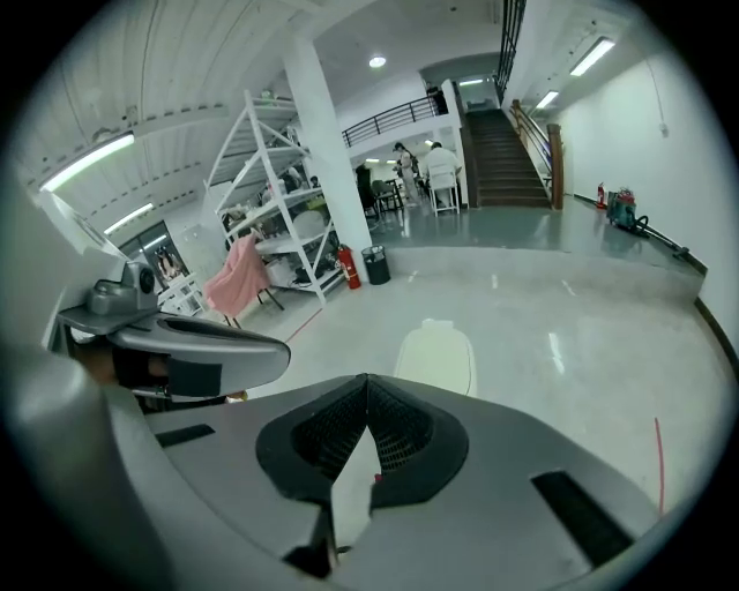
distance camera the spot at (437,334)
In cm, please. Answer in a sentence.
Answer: The camera is separated from the spot at (437,334) by 51.9 centimeters.
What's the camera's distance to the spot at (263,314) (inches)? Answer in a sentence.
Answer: The estimated depth of the spot at (263,314) from the camera is 70.3 inches.
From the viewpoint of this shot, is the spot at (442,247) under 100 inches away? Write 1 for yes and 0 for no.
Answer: 1
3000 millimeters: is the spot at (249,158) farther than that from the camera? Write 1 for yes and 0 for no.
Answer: 0
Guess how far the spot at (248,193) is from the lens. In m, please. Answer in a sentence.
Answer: The spot at (248,193) has a depth from the camera of 1.873 meters.
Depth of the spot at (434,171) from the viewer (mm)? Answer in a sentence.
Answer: The spot at (434,171) is at a depth of 2055 millimeters.
